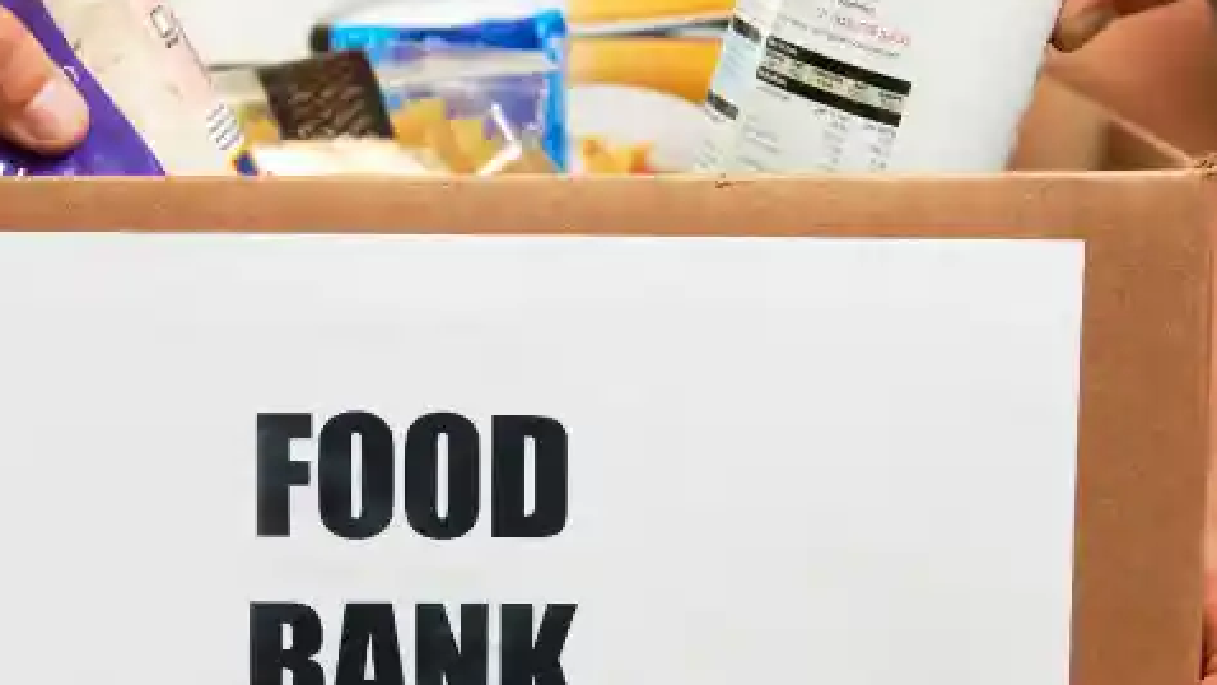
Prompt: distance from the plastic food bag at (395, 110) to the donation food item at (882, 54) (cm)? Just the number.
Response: 23.1

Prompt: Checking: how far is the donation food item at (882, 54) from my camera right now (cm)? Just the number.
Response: 66.0

